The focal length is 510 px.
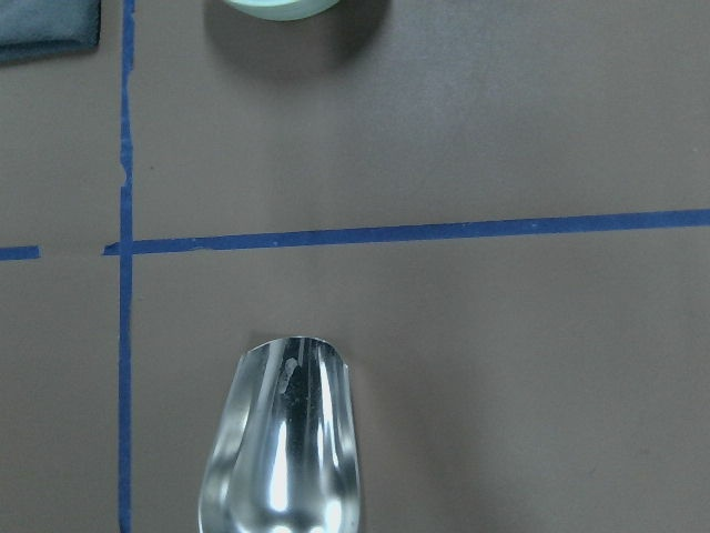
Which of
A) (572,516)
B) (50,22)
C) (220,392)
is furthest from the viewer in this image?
(50,22)

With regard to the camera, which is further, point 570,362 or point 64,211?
point 64,211

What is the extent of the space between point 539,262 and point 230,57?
25.6 centimetres

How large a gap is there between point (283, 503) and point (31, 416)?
0.211 meters

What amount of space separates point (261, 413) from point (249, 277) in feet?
0.302

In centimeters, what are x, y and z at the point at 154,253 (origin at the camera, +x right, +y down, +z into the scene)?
(-14.4, -0.8, 36.7)

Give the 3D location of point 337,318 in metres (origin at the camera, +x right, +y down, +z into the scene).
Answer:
(-0.012, 0.036, 0.343)

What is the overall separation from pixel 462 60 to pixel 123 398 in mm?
330

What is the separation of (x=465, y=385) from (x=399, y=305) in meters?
0.065

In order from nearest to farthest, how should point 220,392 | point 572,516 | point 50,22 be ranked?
1. point 572,516
2. point 220,392
3. point 50,22

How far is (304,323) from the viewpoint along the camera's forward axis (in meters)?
0.346

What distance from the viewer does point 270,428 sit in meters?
0.317

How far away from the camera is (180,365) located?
14.16 inches

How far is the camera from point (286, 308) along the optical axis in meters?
0.349

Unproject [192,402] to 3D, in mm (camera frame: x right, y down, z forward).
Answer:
(-114, 96, 357)

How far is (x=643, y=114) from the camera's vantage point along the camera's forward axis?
0.318m

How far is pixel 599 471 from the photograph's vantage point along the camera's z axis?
31.0 cm

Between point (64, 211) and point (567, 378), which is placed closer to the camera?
point (567, 378)

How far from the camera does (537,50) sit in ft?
1.086

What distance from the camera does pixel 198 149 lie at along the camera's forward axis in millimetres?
366

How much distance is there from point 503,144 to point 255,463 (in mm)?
253

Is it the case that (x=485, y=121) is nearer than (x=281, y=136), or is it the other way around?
(x=485, y=121)

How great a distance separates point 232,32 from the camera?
14.46 inches
